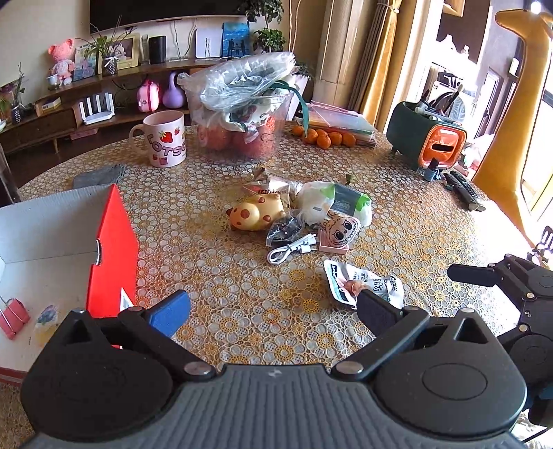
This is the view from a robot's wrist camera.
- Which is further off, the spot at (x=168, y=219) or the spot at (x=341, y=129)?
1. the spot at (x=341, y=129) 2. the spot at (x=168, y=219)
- 1
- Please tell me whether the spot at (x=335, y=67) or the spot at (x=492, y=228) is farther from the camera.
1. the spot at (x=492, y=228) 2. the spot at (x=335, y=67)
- 2
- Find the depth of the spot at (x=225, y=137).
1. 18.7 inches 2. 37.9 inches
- 1
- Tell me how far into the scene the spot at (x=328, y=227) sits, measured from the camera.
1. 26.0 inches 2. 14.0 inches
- 2
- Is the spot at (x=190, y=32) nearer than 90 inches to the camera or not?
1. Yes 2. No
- 1
